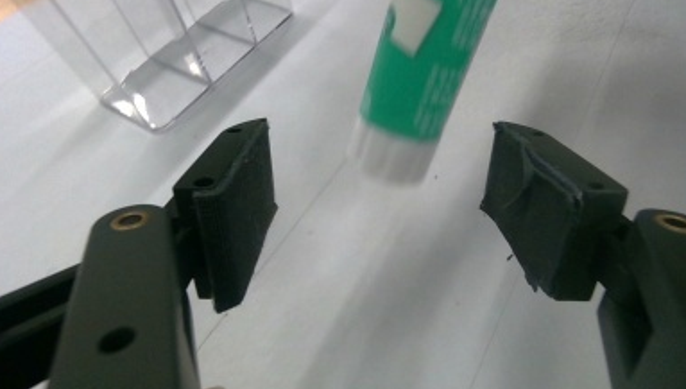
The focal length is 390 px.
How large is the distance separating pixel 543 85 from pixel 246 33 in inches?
6.96

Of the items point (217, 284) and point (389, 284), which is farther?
point (389, 284)

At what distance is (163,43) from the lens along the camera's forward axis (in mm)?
197

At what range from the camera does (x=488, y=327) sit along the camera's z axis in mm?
144

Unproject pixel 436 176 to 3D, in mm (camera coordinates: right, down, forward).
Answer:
(44, -9, 182)

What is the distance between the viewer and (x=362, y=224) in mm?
173

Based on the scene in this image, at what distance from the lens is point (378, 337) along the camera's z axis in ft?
0.48

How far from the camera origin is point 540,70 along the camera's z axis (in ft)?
0.70

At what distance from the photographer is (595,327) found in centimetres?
14.0

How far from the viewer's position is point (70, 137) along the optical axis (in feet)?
0.72

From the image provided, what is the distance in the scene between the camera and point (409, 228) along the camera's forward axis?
16.9cm

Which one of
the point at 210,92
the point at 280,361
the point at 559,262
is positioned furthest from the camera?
the point at 210,92

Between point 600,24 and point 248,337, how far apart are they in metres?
0.27

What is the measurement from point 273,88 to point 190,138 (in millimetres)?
54

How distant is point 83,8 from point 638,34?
29.0cm

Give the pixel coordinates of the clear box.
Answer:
(163,43)

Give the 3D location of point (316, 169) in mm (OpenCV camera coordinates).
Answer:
(-13, -12, 191)

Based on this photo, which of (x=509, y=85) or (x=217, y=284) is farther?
(x=509, y=85)
